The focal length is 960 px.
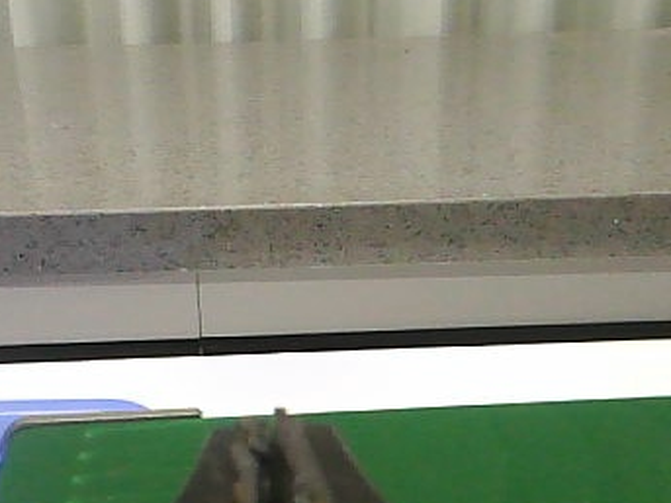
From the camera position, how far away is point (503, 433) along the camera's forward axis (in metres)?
0.371

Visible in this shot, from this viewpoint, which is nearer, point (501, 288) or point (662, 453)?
point (662, 453)

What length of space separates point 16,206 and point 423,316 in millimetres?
249

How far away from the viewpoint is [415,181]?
0.580 metres

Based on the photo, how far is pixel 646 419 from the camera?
380 mm

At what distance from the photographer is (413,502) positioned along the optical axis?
33.1 cm

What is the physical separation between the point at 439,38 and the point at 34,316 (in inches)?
24.83

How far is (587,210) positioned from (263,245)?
0.185 meters

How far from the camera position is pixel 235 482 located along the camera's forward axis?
98 millimetres

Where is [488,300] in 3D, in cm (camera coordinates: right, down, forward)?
(9.1, 3.0, 58.6)

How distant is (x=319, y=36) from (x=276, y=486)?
995 millimetres

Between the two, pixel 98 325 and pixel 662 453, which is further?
pixel 98 325

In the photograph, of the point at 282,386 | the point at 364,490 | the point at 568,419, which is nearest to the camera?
the point at 364,490

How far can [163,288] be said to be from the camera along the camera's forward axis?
1.839 feet

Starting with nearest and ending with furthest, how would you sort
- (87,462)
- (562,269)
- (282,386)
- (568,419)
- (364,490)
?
(364,490) < (87,462) < (568,419) < (282,386) < (562,269)

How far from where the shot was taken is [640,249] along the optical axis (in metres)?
0.573

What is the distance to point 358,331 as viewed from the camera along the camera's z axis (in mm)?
588

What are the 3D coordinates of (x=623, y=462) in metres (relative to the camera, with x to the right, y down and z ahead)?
(0.103, 0.076, 0.354)

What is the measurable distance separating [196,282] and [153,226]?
0.045 metres

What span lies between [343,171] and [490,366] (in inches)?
5.96

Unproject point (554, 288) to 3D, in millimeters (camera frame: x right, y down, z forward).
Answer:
(131, 22, 587)

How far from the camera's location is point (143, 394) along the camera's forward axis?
0.526 meters

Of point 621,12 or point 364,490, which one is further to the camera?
point 621,12
